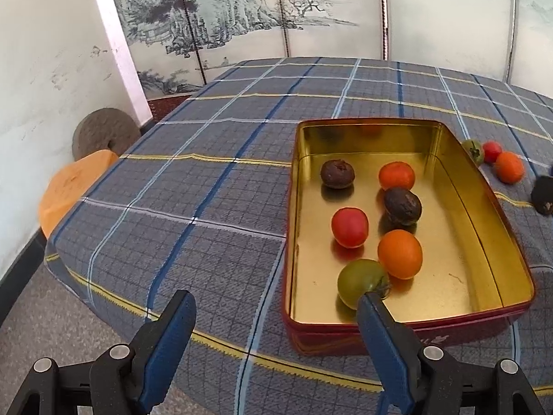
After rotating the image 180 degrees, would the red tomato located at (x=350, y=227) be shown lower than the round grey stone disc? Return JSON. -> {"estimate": "no"}
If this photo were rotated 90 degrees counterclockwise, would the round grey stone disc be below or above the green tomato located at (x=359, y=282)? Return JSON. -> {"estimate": "below"}
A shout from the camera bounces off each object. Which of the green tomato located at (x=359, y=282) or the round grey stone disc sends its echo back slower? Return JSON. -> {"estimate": "the round grey stone disc"}
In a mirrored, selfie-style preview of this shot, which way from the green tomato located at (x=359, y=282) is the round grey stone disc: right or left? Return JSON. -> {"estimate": "right"}
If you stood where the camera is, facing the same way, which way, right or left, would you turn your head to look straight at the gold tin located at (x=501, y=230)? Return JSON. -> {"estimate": "right"}
